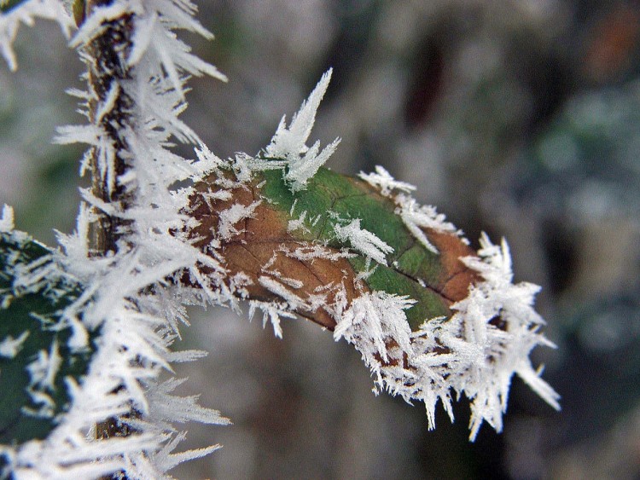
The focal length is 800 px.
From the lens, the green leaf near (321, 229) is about 3.8 inches away.
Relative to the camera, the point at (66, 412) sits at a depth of 3.1 inches.
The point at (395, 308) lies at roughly 3.8 inches from the camera.
